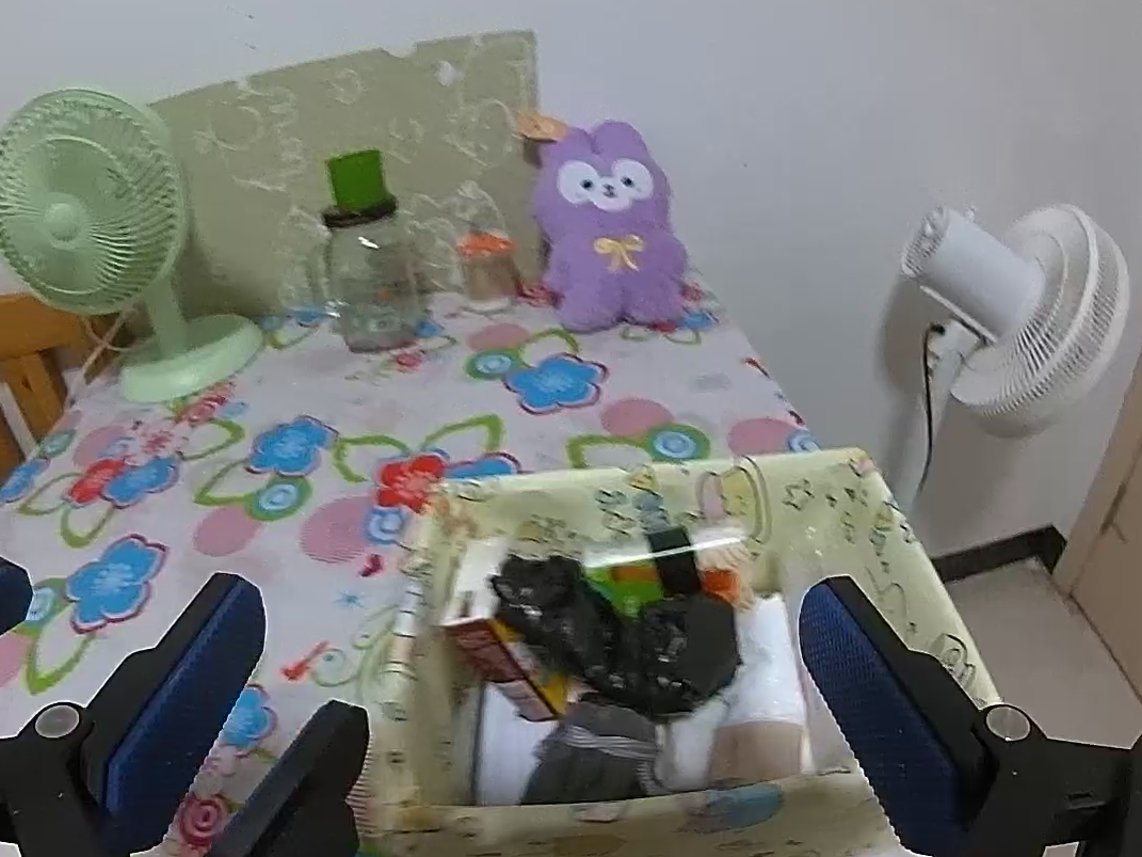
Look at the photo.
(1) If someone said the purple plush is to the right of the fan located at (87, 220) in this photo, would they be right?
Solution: yes
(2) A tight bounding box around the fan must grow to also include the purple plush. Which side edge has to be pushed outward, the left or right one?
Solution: right
